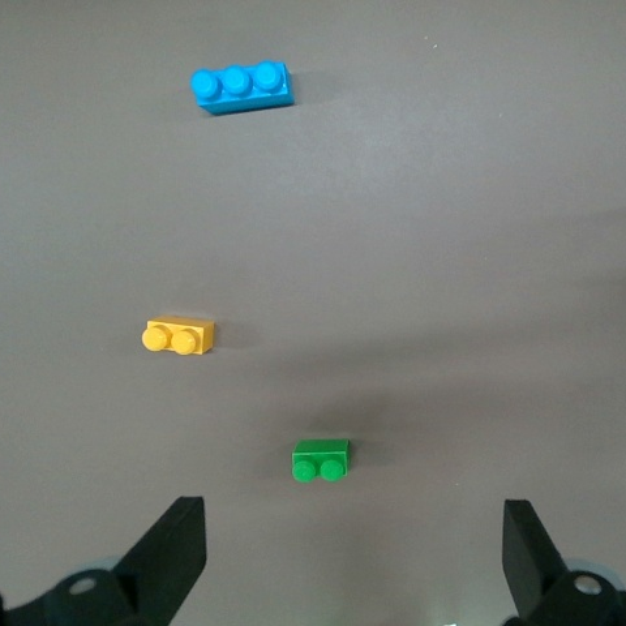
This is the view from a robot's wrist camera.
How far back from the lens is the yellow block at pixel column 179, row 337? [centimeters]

54.7 centimeters

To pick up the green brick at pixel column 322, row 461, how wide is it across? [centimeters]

6.5 centimeters

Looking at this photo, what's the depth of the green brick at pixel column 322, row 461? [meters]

0.587 meters

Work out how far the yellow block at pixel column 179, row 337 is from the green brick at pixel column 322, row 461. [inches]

8.4 inches

